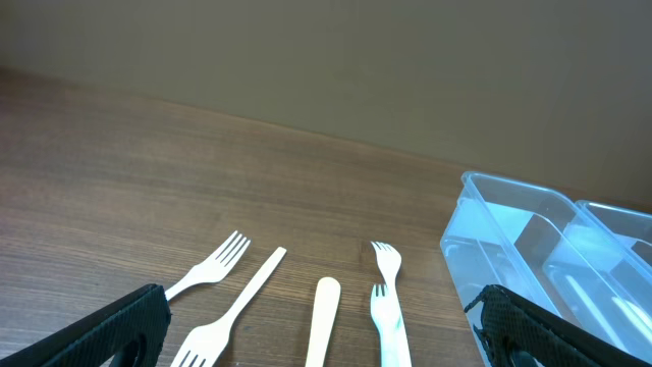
Query: how far left-right is the long white handle at (263, 273) relative to the hand
(in centimetres)
Result: 6.0 left
Query: Would moving the gripper 40 centimeters in its pointing direction leave it still before the container at (526, 244)?
Result: Nope
Query: Compared with the jaws, is the container at (526, 244) on the left or the right?
Result: right
Query: how far do I still have to push forward to be even with the long white handle at (263, 273)
(in centimetres) Number only.
Result: 17.3
